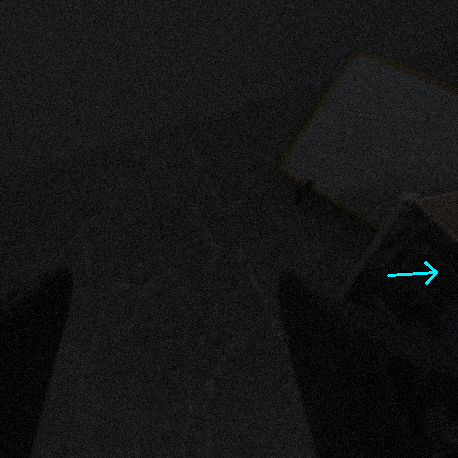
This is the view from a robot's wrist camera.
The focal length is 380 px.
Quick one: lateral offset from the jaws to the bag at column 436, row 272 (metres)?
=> Right 0.186 m.
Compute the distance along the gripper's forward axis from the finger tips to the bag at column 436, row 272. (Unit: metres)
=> 0.071 m.
